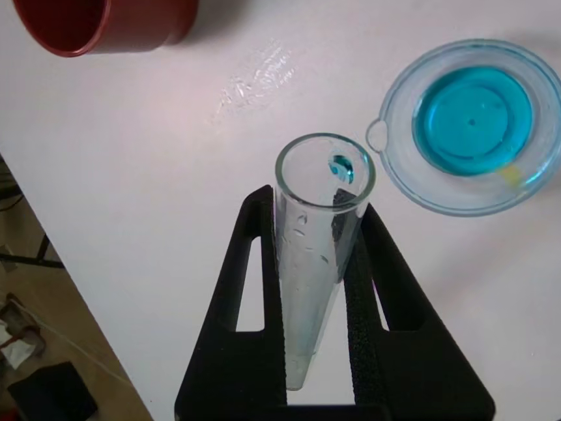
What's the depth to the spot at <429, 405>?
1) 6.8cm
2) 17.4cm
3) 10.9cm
1
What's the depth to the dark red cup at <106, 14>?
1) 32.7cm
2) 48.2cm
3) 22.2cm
3
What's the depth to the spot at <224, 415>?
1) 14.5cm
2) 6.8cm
2
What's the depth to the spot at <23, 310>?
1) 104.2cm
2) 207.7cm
2
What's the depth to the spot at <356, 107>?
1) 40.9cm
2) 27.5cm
2
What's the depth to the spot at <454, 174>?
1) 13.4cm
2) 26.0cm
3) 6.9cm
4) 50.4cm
2
